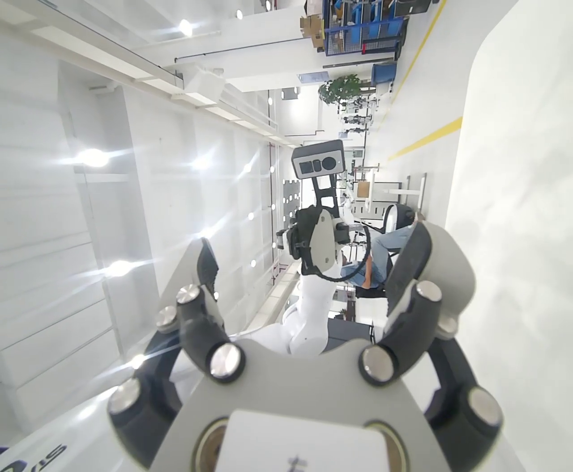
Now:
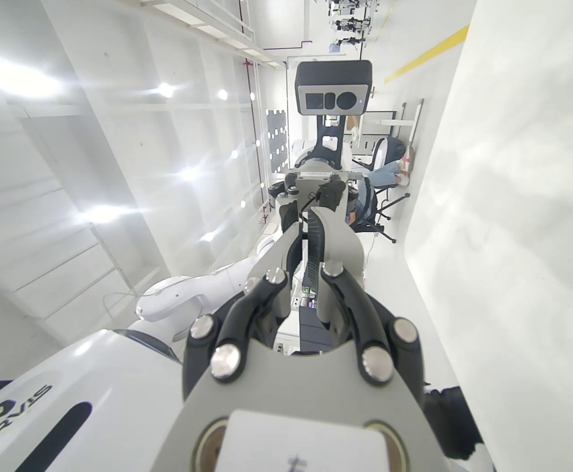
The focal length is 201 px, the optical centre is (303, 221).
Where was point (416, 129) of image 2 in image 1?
[424, 197]
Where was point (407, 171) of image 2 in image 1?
hidden
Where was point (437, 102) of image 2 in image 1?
[438, 176]
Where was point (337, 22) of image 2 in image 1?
[345, 118]
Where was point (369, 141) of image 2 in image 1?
[379, 207]
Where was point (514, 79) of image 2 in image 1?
[512, 162]
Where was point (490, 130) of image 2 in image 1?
[501, 200]
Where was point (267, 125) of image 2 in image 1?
[283, 192]
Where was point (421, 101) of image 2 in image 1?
[425, 175]
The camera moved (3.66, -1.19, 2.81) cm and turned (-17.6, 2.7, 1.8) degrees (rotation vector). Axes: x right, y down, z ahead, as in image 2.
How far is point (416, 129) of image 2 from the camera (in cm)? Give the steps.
Same point in image 1: (424, 197)
Lens distortion: small
Without the rotation = (424, 197) rotated by (17.6, -2.7, -1.8) degrees = (420, 127)
Disparity in x = 420 − 416 = 4 px, too small to triangulate
Estimated depth ≈ 230.6 cm
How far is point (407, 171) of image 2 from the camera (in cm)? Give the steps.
Same point in image 1: hidden, so can't triangulate
Estimated depth ≈ 230.9 cm
